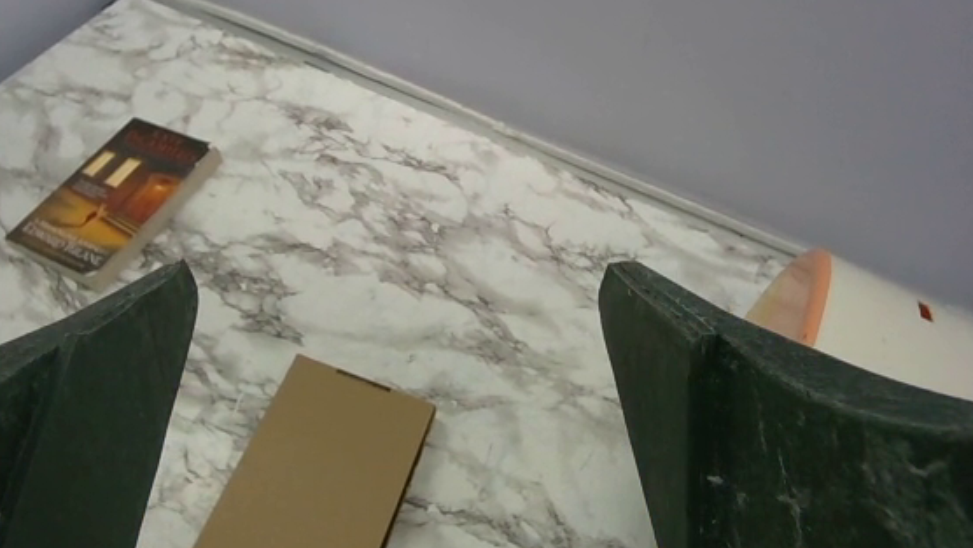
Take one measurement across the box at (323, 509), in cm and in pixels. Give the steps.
Real span ≈ 13.0 cm
Opposite edges: (233, 475), (387, 534)
Apparent span = √((387 − 233)² + (534 − 475)²) = 165 px
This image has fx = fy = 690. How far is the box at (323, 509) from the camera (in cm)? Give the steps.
Depth = focal length × real span / apparent span = 690 × 13.0 / 165 = 54.4 cm
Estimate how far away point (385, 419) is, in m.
0.568
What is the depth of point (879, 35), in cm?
54.9
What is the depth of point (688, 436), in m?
0.103
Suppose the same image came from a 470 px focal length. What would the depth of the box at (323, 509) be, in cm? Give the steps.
Depth = focal length × real span / apparent span = 470 × 13.0 / 165 = 37.0 cm
